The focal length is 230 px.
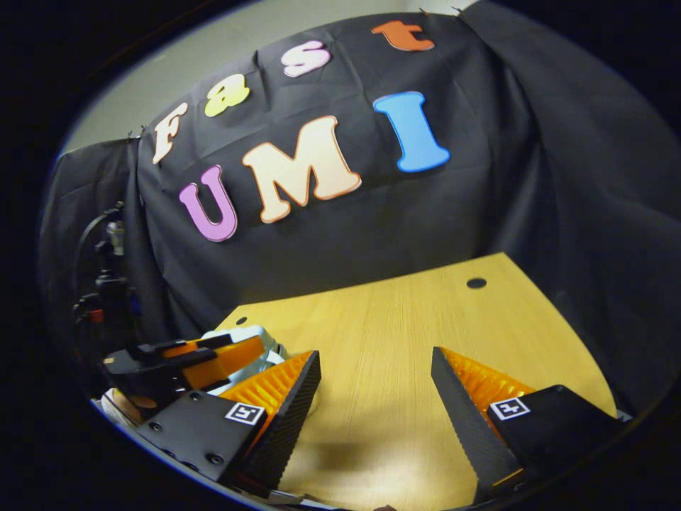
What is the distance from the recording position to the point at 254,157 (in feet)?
2.304

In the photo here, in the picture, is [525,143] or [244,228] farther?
[244,228]

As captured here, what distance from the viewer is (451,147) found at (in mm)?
551

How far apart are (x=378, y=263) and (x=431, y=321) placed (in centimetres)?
33.1

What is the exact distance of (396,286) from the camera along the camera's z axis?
0.692 metres

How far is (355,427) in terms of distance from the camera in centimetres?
27.4

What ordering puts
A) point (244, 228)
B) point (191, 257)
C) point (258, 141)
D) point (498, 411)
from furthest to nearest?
point (191, 257)
point (244, 228)
point (258, 141)
point (498, 411)

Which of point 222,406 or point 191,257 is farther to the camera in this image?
point 191,257

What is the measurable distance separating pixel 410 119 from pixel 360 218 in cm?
39.6

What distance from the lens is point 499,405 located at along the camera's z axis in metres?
0.055

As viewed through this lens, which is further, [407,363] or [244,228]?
[244,228]

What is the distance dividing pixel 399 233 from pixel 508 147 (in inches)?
19.48

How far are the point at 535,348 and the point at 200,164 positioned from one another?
123.4 cm

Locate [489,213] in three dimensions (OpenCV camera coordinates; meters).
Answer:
(0.465, -0.157, 0.597)

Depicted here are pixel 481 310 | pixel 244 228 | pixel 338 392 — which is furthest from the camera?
pixel 244 228

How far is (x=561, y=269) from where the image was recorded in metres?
0.548

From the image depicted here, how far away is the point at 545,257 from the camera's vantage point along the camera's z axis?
584 mm

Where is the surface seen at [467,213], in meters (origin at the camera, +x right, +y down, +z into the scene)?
(0.389, -0.155, 0.616)

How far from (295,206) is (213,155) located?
0.458m

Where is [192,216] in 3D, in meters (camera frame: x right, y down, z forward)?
(-0.659, -0.198, 0.831)

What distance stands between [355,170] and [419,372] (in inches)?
24.86

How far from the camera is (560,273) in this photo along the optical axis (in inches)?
21.85

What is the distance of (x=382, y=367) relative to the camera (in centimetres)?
39.3
